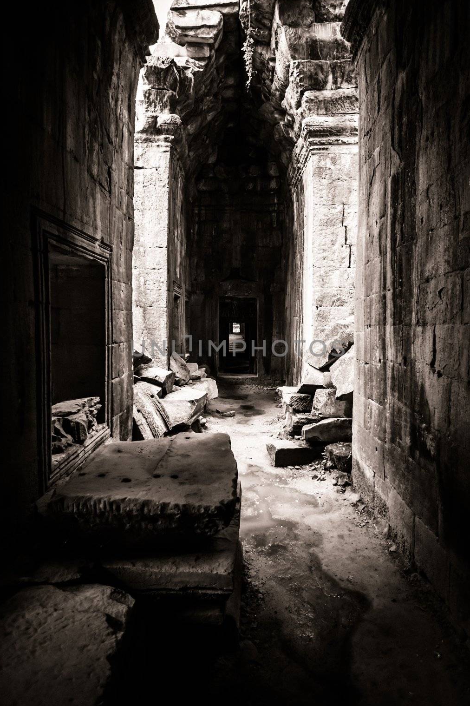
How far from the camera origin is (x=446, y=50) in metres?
2.57

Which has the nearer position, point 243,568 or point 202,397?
point 243,568

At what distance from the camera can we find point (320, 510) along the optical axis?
4293 mm

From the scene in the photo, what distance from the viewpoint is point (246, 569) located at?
3.22 m

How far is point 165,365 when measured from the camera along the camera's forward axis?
790 centimetres

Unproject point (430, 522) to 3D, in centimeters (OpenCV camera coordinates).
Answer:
(134, 116, 282)

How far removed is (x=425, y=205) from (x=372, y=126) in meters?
1.71

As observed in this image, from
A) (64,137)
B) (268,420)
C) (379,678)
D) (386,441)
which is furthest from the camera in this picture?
(268,420)

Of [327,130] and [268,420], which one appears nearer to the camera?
[327,130]

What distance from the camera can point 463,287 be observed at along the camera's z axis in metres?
2.41

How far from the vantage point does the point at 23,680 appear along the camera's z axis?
1503 mm

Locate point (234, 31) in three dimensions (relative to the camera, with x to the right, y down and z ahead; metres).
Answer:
(-0.02, -6.53, 8.21)

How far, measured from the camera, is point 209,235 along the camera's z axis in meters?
12.3

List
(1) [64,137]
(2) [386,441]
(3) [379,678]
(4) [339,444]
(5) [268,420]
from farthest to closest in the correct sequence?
(5) [268,420] > (4) [339,444] > (2) [386,441] > (1) [64,137] > (3) [379,678]

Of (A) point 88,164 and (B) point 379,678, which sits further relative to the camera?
(A) point 88,164

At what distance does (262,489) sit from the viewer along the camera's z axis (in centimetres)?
484

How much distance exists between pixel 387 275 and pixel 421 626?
105 inches

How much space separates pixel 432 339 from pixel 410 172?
4.52ft

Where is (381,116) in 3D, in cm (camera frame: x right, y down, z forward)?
(139, -223, 383)

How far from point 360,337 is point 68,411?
3111mm

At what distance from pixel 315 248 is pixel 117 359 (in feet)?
14.5

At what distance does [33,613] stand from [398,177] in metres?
3.85

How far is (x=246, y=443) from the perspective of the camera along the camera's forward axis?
22.1 ft
